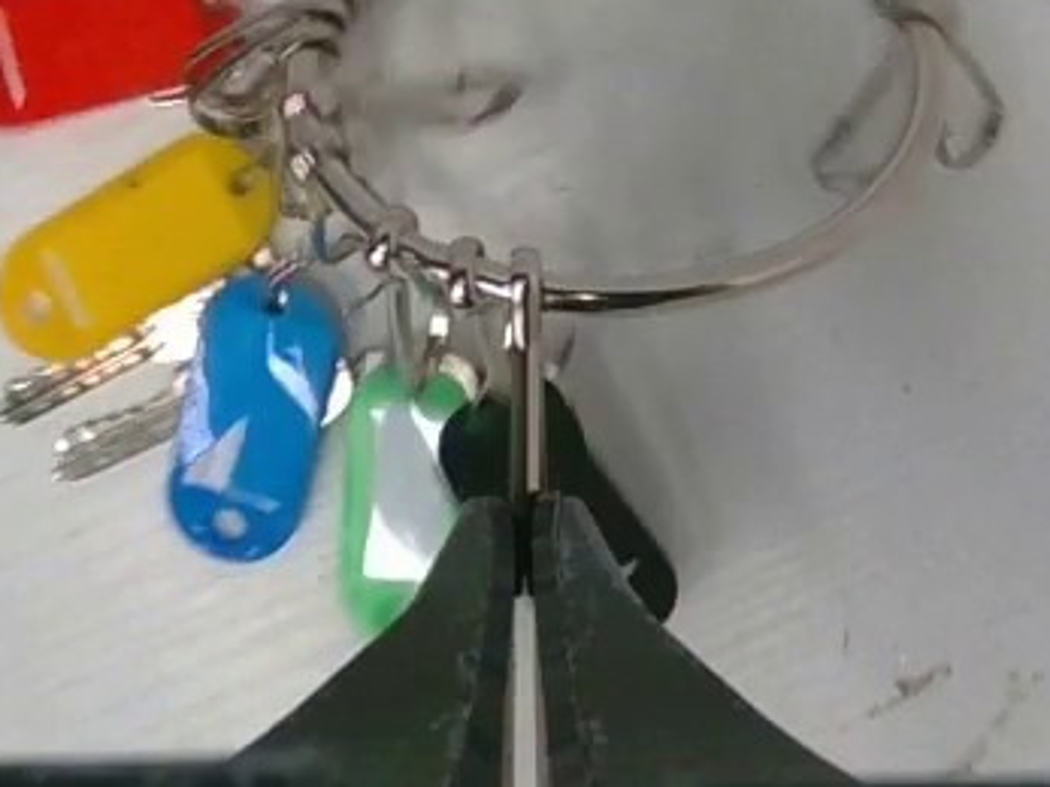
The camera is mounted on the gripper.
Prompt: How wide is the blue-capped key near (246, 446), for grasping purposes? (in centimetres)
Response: 2.1

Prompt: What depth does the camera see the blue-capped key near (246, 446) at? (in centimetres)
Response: 20.5

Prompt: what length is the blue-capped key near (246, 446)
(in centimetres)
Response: 4.4

